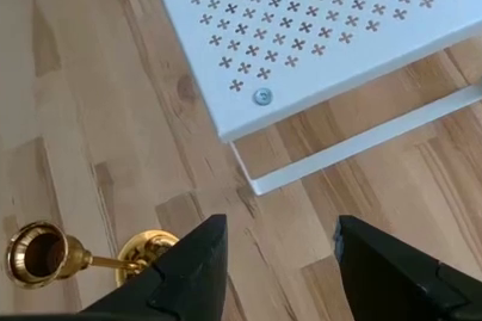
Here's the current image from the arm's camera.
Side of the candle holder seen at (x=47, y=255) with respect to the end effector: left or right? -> The answer is left.
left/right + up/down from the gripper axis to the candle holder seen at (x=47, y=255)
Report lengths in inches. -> It's 4.6 in to the left and 2.4 in down.
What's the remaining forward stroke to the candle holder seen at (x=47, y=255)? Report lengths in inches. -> Roughly 3.0 in ahead of the tips.
